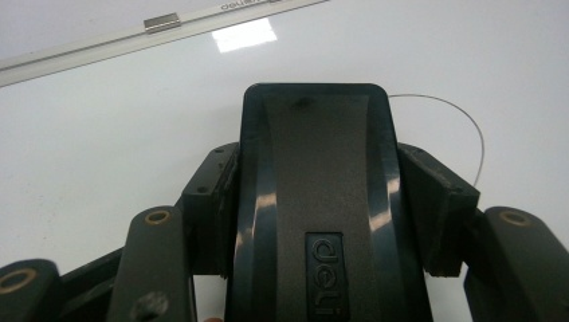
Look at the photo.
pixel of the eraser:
[312, 201]
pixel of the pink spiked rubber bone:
not in view
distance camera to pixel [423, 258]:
0.073 meters
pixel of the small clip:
[161, 23]
